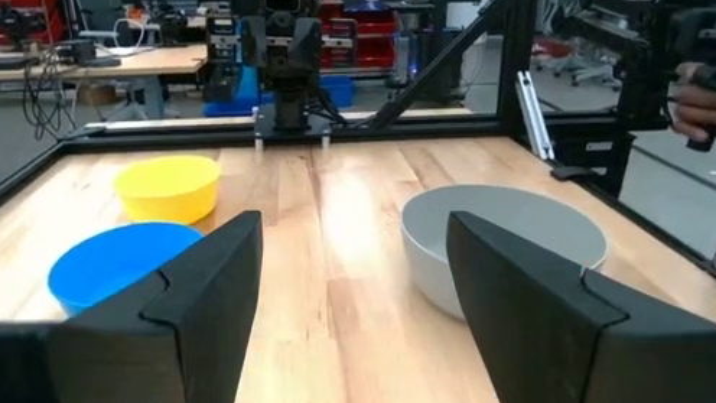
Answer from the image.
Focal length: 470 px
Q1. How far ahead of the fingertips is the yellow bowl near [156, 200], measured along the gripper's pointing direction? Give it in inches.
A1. roughly 14.0 inches

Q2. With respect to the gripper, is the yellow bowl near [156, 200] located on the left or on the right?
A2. left

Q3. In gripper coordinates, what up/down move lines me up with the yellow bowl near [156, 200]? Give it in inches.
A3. 6.3 inches down

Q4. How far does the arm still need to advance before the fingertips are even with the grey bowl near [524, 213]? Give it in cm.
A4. roughly 29.1 centimeters

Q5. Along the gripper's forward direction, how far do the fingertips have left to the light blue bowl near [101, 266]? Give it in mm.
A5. roughly 247 millimeters

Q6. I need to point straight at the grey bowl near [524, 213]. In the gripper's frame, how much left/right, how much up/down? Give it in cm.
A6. 18.2 centimeters right, 14.2 centimeters down

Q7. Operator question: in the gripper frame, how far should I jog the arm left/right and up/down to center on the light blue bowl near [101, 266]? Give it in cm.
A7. 19.5 centimeters left, 17.2 centimeters down

